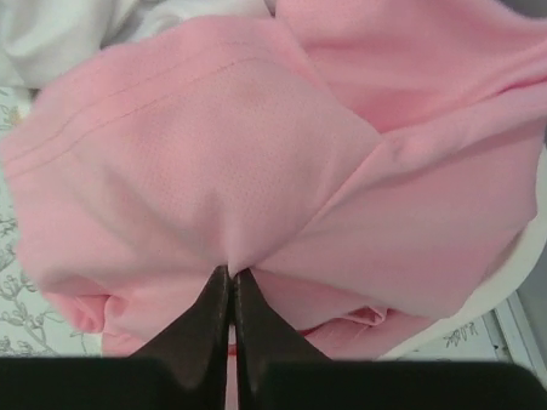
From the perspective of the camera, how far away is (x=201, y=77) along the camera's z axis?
146mm

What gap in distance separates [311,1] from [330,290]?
98mm

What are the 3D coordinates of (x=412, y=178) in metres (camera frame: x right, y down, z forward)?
(0.047, -0.009, 0.165)

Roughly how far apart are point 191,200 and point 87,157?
3.8cm

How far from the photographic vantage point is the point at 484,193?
0.597ft

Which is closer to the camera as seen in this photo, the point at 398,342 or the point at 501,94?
the point at 501,94

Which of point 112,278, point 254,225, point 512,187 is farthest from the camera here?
point 512,187

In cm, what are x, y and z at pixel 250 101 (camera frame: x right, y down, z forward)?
(-0.7, -3.1, 14.3)

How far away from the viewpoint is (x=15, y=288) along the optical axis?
31.6 cm

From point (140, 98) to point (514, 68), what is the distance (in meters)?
0.130

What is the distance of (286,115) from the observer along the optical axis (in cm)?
14.4

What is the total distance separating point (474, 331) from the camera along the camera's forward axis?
30.5 cm

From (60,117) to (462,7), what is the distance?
13.9cm

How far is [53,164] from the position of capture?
15.7 cm

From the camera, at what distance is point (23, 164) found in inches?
6.56

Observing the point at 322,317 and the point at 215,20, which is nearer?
the point at 215,20

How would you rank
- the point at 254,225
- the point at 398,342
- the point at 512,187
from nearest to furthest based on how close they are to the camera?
the point at 254,225 → the point at 512,187 → the point at 398,342

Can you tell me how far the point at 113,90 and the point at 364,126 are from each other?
0.265 ft

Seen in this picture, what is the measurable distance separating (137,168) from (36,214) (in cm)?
5.7

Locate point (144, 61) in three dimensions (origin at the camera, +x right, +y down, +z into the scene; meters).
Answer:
(-0.041, -0.046, 0.151)

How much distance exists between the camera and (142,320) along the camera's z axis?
6.80 inches

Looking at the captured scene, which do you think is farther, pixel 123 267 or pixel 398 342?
pixel 398 342

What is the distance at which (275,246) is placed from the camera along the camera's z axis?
14.7 cm
